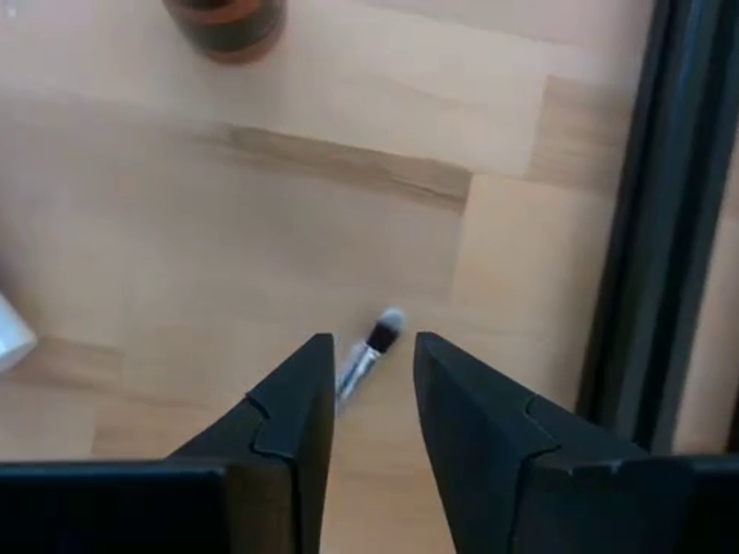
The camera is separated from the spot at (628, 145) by 160 mm.
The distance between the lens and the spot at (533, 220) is 160 mm.
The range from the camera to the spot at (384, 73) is 152 mm.
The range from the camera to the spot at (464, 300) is 159 mm.
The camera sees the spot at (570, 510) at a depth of 52 mm.
